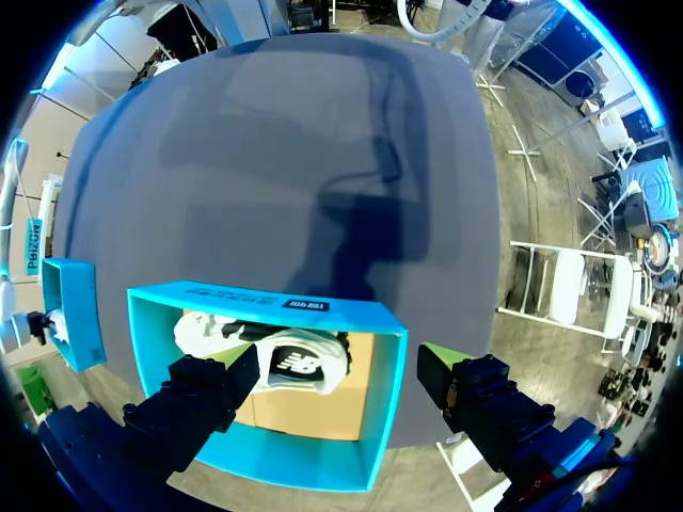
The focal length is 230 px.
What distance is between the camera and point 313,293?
352 mm

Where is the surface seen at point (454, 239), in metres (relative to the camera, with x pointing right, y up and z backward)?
(0.197, 0.037, -0.354)

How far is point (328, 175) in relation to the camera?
35.3 centimetres

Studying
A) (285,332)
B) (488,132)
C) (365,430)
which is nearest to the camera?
(285,332)

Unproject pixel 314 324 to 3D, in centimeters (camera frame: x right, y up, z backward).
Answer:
(-2.5, -6.2, -21.4)

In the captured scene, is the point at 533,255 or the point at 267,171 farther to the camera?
the point at 533,255

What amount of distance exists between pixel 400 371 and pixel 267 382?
16.6cm

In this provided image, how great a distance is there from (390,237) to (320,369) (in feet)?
0.747

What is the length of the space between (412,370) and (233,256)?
1.212 feet

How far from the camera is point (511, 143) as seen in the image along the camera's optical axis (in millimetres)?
1142

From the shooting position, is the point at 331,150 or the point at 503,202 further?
the point at 503,202

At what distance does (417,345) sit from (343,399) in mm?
164

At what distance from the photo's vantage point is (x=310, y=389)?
0.855 ft

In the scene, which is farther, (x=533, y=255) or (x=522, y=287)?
(x=522, y=287)

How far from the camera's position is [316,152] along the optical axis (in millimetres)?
353

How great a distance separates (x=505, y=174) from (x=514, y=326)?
103.7cm

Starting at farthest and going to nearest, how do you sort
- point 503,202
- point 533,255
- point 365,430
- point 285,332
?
point 503,202, point 533,255, point 365,430, point 285,332

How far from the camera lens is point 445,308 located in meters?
0.354

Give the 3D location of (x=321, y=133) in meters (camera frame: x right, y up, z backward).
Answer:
(-0.032, 0.225, -0.353)

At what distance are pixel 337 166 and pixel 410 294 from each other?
24.3 cm

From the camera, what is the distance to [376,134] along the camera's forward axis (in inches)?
13.90

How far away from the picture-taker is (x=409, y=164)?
35.4cm

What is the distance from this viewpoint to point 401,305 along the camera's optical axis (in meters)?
0.353
